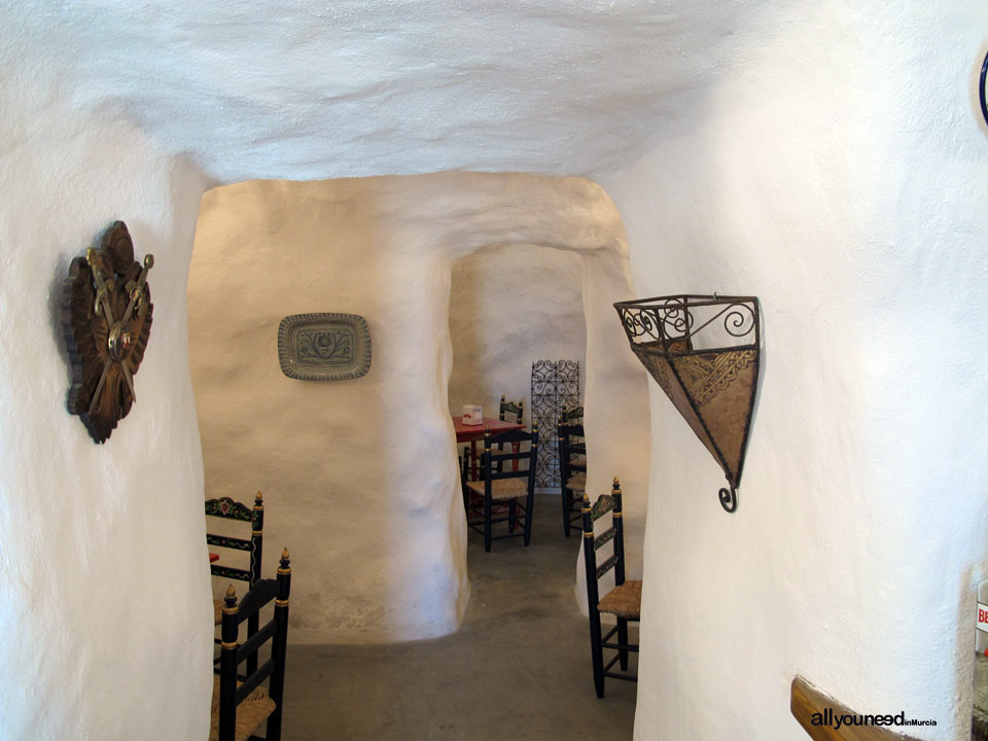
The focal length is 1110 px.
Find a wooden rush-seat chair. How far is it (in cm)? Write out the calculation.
Pixel: (616, 596)
Edges: (602, 695), (614, 477)
Span in pixels = sqrt((614 - 602)^2 + (695 - 477)^2) = 218 px
Actual span: about 86.1 cm
Depth = focal length * actual span / span in pixels = 1110 * 86.1 / 218 = 438.4 cm
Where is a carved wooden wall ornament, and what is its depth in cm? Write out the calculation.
Pixel: (105, 328)
Edges: (97, 442), (115, 221)
Span in pixels = sqrt((115 - 97)^2 + (442 - 221)^2) = 222 px
Actual span: about 51.3 cm
Depth = focal length * actual span / span in pixels = 1110 * 51.3 / 222 = 256.5 cm
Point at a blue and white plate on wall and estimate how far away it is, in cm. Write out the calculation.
Pixel: (324, 347)
Edges: (278, 346), (369, 347)
Span in pixels = sqrt((369 - 278)^2 + (347 - 346)^2) = 91 px
Actual span: about 38.6 cm
Depth = focal length * actual span / span in pixels = 1110 * 38.6 / 91 = 470.8 cm
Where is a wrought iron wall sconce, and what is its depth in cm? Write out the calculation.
Pixel: (703, 367)
Edges: (672, 295), (736, 507)
Span in pixels = sqrt((736 - 672)^2 + (507 - 295)^2) = 221 px
Actual span: about 53.5 cm
Depth = focal length * actual span / span in pixels = 1110 * 53.5 / 221 = 268.7 cm
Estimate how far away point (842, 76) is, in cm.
229.1
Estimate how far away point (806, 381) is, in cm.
247.9
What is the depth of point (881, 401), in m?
2.328
